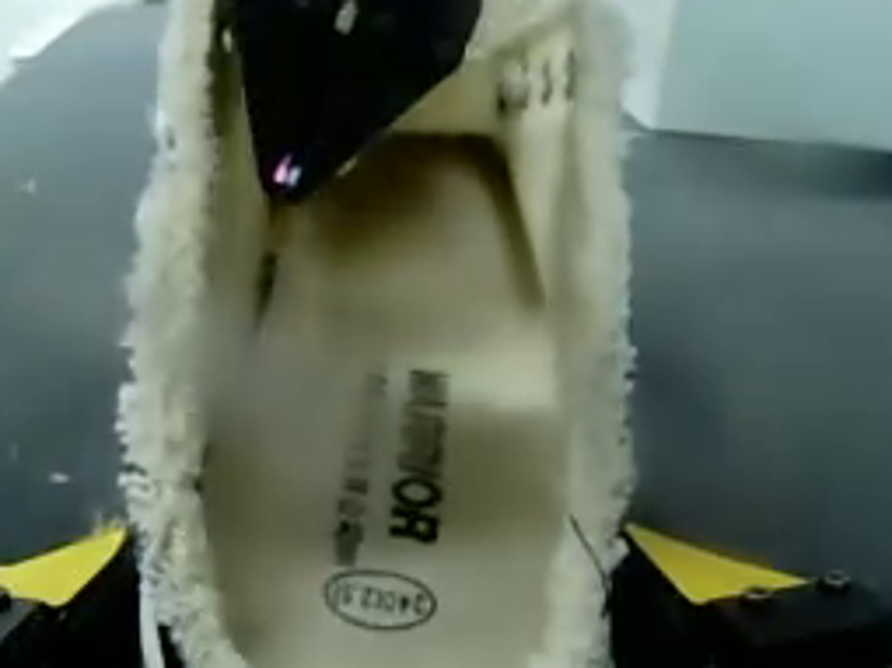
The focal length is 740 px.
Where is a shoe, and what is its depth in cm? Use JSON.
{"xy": [376, 396], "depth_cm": 14.6}
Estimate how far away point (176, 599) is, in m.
0.08
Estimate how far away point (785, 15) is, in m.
0.36
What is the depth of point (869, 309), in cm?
23.5
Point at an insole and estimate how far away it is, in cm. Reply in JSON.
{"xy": [386, 473], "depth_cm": 12.9}
